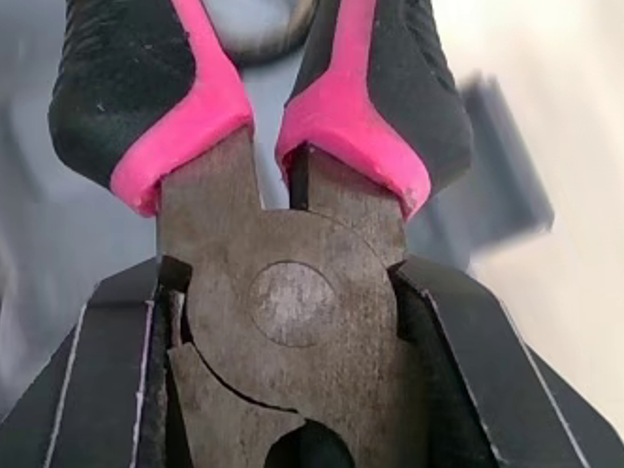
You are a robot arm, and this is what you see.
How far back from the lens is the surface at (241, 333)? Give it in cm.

7.6 cm.

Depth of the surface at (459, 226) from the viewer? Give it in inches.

7.2 in.

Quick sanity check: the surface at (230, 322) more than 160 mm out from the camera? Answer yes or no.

No.

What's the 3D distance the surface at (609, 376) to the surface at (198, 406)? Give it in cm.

14.8 cm.

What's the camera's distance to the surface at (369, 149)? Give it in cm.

8.4 cm.

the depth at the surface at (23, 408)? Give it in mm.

66 mm.

